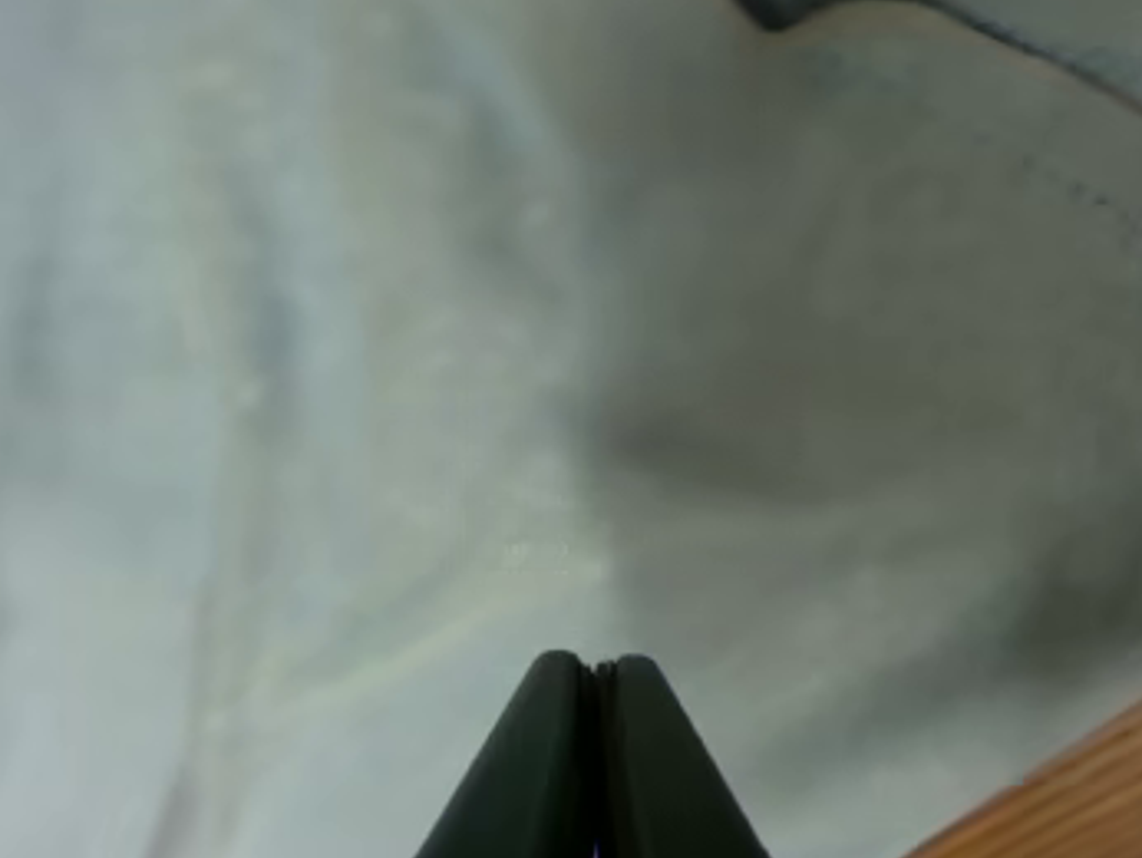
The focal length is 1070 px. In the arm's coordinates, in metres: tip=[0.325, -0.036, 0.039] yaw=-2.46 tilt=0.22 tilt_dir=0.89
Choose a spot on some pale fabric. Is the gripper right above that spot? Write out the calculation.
Pale fabric: pixel (265, 308)
Going straight down, the gripper lands at: (674, 419)
Offset right in the image ≈ -0.057 m
Offset up in the image ≈ 0.009 m
Image right, in the arm's axes = (cos(yaw), sin(yaw)) = (cos(-2.46), sin(-2.46)) = (-0.777, -0.630)
Image up, in the arm's axes = (-sin(yaw), cos(yaw)) = (0.630, -0.777)
Move = offset right × image right + offset up × image up = -0.057 × (-0.777, -0.630) + 0.009 × (0.630, -0.777) = (0.050, 0.029) m
Target = tip + move = (0.325, -0.036) + (0.050, 0.029) = (0.375, -0.007) m
Length of the move = √(0.050² + 0.029²) = 0.058 m
Lined up (within 0.02 m)? 0.058 ≥ 0.02, so no
